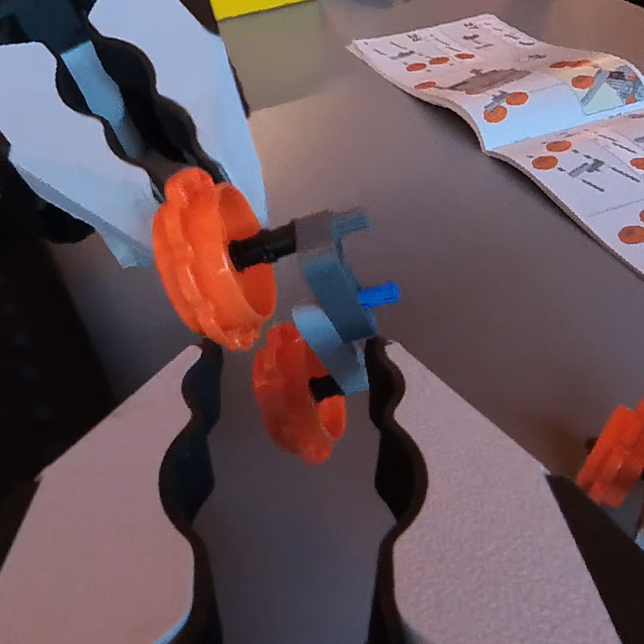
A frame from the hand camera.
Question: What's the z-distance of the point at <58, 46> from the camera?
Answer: 21.1 centimetres

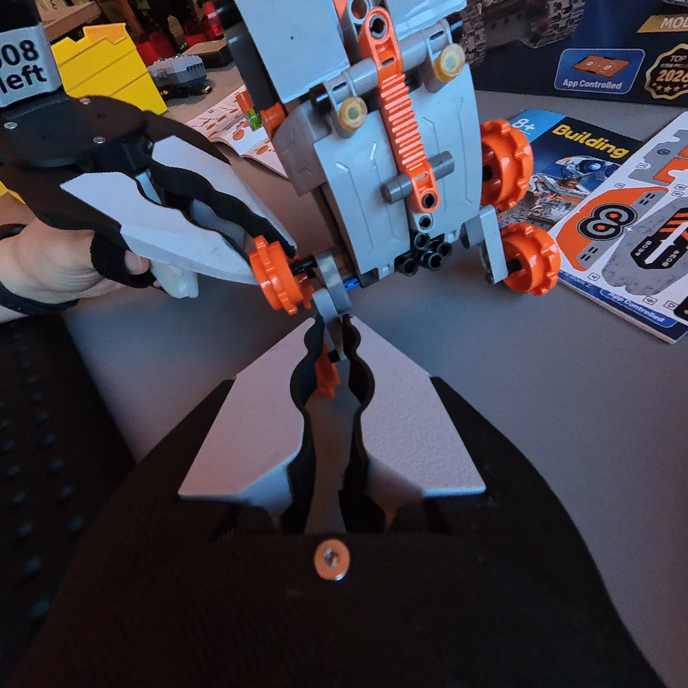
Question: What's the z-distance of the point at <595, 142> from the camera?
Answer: 21.9 centimetres

